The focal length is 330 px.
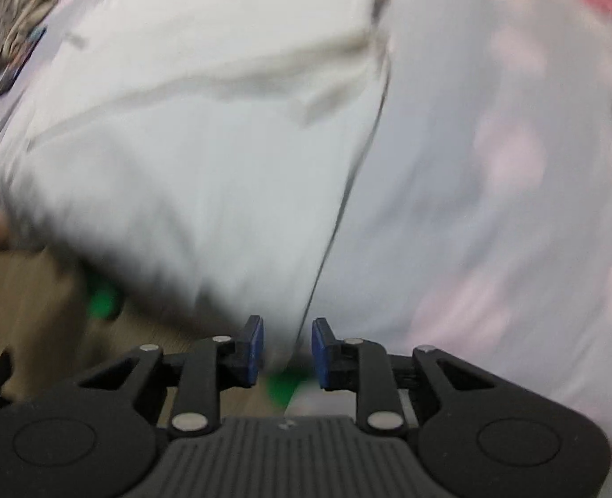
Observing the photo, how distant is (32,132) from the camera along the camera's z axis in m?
0.304

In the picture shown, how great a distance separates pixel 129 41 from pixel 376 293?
16.11 inches

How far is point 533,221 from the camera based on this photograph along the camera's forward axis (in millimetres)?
227

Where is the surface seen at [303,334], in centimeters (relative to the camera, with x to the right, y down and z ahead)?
(-0.1, 6.0, 23.1)

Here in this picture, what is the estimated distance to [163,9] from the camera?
0.333 metres

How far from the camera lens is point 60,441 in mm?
40

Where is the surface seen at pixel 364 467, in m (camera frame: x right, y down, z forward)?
(0.010, 0.036, 0.046)

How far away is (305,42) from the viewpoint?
11.01 inches

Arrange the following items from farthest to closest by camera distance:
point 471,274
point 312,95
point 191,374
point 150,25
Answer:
point 150,25
point 312,95
point 471,274
point 191,374

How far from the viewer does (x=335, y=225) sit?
0.774 ft

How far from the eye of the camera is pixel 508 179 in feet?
0.780

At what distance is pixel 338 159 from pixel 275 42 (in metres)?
0.153

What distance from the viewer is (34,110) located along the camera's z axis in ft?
1.040

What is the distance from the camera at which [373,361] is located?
8.6cm

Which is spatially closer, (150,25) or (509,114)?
(509,114)

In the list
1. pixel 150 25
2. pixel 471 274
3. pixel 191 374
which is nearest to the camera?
pixel 191 374

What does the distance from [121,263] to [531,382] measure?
0.360m

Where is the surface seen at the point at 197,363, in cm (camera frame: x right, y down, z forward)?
(-2.8, 3.0, 8.0)

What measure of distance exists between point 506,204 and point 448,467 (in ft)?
0.802

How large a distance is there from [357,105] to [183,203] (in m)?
0.163

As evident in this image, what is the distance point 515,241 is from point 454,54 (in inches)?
7.91

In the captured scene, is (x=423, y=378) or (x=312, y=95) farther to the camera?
(x=312, y=95)

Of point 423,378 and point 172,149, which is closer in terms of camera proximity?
point 423,378
